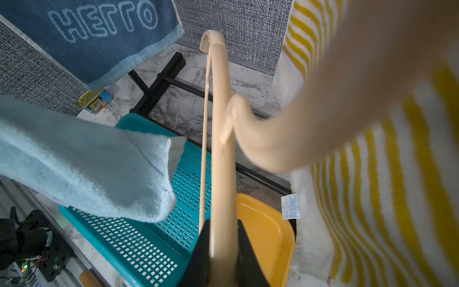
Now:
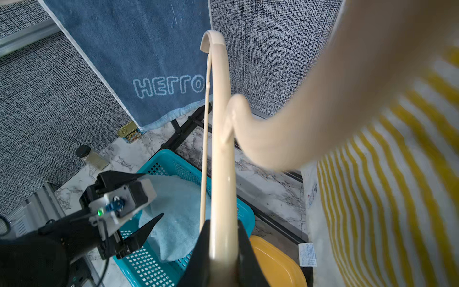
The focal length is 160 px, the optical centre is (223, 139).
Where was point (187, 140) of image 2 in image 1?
[160, 102]
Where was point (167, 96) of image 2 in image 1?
[110, 38]
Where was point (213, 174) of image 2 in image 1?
moved
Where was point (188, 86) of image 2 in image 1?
[135, 20]
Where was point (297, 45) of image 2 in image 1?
out of view
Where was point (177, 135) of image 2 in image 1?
[147, 98]
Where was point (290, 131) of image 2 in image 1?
moved
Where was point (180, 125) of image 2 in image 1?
[148, 85]
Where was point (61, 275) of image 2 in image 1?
moved
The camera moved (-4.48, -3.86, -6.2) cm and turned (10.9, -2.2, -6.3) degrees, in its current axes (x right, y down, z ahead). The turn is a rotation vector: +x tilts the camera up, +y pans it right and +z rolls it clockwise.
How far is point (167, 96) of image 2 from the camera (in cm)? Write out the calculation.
Same point in image 1: (110, 38)
Lens distortion: small, but non-square pixels can throw off triangulation
Depth by eye ≈ 40.9 cm
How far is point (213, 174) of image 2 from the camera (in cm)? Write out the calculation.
Same point in image 1: it moved, so can't triangulate
Depth by eye ≈ 8.4 cm
